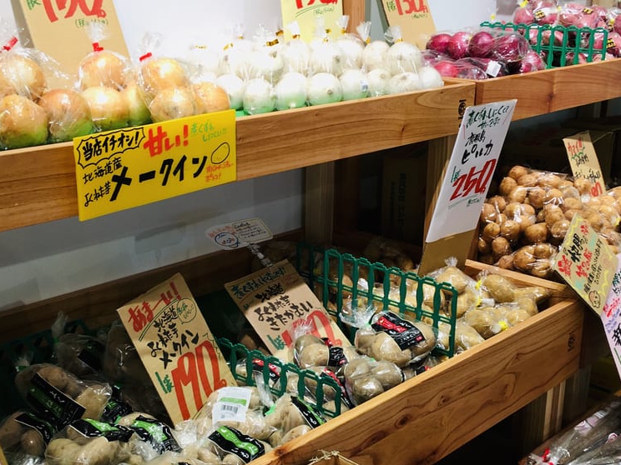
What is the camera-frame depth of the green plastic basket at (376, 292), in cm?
201.2
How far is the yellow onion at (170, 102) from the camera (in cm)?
141.5
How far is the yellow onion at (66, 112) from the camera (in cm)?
129.9
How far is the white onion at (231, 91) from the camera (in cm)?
161.0
